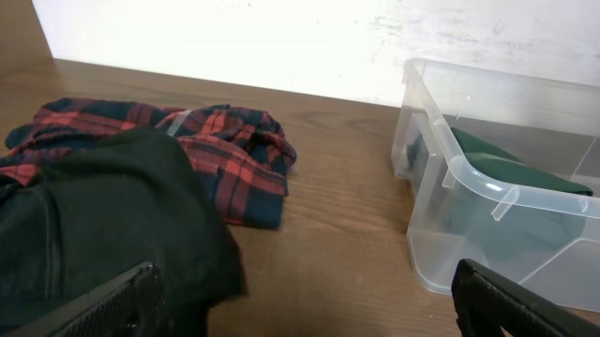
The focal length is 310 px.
(1) Check whether the dark cloth at pixel (230, 137) sits less than 0.52 m away from the jaw tips. Yes or no?
Solution: yes
